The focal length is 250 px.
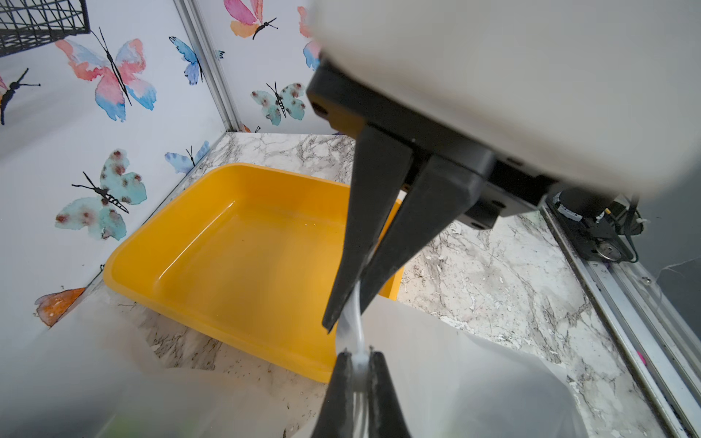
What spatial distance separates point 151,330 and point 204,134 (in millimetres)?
465

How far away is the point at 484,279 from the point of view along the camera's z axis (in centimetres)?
35.7

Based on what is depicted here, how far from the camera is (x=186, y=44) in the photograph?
0.549 meters

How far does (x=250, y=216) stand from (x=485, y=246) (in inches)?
15.88

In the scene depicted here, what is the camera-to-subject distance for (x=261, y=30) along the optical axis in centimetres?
58.3

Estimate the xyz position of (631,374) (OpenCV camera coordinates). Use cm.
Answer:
(31.6, 16.1, 27.8)

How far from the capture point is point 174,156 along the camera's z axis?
53.3 centimetres

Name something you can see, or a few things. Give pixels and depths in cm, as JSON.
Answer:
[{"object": "yellow tray", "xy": [159, 246], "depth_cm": 34.9}]

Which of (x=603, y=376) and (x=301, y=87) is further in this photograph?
(x=301, y=87)

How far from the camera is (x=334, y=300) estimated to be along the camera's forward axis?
10.9cm

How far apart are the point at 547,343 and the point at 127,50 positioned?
2.531 feet

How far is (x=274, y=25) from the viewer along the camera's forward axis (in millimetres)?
575

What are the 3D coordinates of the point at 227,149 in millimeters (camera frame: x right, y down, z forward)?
(-312, -169, 607)

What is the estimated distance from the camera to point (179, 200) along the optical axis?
0.373 meters

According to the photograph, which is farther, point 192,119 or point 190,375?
point 192,119

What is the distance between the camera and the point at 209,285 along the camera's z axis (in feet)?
1.154

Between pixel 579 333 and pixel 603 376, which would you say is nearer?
pixel 603 376

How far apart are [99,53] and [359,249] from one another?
569mm
